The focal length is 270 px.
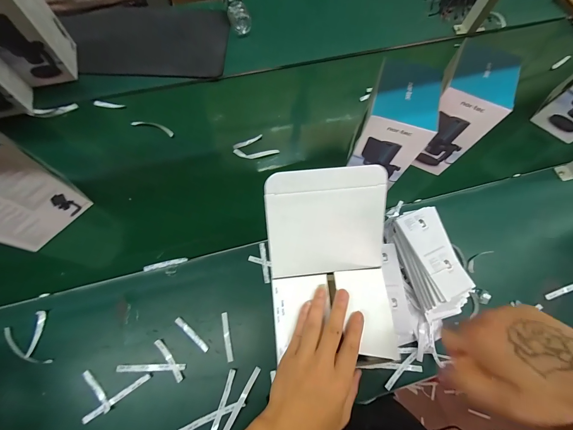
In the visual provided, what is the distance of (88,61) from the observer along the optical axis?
0.790 metres

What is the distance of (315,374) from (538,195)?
0.731 metres

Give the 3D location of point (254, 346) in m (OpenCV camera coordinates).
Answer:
(-0.063, 0.264, 0.540)

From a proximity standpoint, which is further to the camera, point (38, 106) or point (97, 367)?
point (38, 106)

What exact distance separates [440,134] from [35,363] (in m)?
0.913

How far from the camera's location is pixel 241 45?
1097 millimetres

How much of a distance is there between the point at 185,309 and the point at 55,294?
0.878 feet

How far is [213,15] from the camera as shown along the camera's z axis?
33.67 inches

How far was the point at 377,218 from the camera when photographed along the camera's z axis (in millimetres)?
336

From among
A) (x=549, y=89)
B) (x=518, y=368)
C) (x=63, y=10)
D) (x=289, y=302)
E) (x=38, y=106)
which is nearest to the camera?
(x=518, y=368)

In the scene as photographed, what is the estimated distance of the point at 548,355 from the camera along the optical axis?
0.706 feet

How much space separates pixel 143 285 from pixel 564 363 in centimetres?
62.1

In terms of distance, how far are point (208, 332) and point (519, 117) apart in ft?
3.290

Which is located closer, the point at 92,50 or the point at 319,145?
the point at 92,50

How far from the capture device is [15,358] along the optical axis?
502mm

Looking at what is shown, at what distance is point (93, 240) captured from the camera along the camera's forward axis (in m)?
0.664

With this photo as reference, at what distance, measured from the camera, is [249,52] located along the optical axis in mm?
1117

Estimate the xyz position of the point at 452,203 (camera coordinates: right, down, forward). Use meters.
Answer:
(0.409, -0.028, 0.665)

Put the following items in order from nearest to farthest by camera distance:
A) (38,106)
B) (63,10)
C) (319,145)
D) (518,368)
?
(518,368) < (38,106) < (63,10) < (319,145)

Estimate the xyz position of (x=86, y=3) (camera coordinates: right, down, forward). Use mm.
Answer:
(-800, -846, 1079)

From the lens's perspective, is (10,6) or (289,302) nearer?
(289,302)

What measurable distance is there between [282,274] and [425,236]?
1.177ft

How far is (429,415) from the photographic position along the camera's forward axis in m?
1.158
